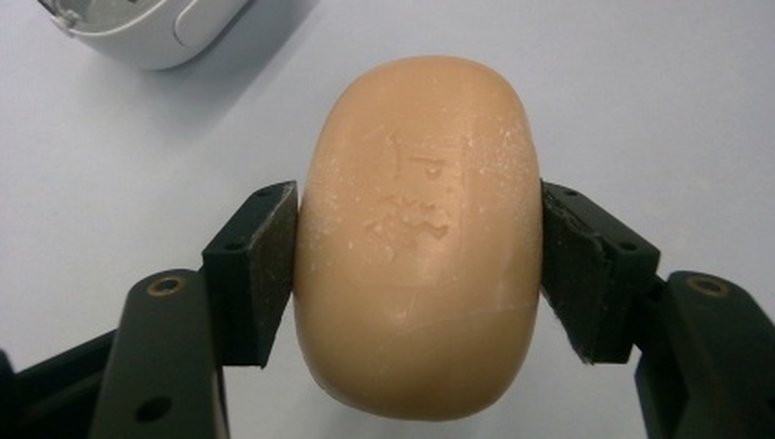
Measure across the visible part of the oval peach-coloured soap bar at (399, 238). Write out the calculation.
Actual size ≈ 5.5 cm
Edges: (298, 238), (540, 238)
Size in the image = 540 − 298 = 242 px
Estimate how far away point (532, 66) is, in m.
0.21
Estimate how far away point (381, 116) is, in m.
0.09
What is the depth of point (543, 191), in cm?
10.1
